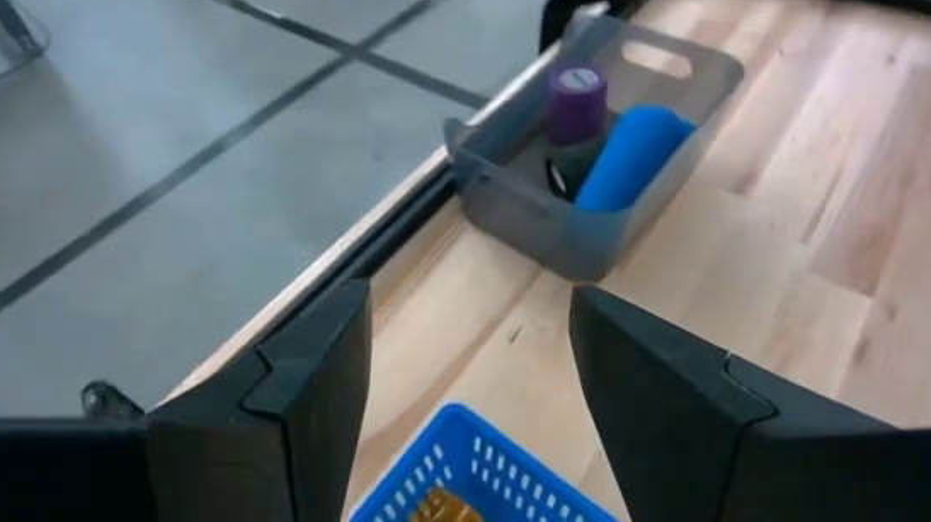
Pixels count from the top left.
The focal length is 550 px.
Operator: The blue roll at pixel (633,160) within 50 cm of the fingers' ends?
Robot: yes
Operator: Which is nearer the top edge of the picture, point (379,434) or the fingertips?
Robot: the fingertips
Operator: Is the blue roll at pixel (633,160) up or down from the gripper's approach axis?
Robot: down
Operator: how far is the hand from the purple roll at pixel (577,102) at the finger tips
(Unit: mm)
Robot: 359 mm
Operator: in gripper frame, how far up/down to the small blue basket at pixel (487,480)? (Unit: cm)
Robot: 17.0 cm down
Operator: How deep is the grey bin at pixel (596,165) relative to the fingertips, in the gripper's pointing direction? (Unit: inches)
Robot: 10.6 in
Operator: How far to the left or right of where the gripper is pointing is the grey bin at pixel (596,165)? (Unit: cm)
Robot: 10.9 cm to the right
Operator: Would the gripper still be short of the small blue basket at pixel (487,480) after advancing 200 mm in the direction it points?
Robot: no
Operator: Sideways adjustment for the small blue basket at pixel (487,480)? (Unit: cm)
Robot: 2.4 cm to the right
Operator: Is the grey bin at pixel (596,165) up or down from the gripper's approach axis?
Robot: down
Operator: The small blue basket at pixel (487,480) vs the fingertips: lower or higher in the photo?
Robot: lower
